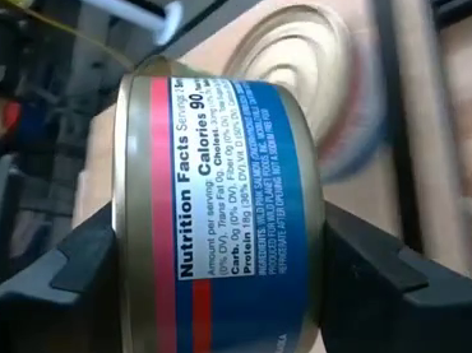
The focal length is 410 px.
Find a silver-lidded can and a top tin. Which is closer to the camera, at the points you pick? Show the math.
Silver-lidded can: at (218, 218), depth ≈ 8.0 cm
Top tin: at (292, 52), depth ≈ 19.9 cm
Compare the depths: 8.0 < 19.9
Closer: silver-lidded can
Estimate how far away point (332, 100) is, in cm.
17.5
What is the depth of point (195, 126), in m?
0.087
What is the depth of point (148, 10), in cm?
257.0
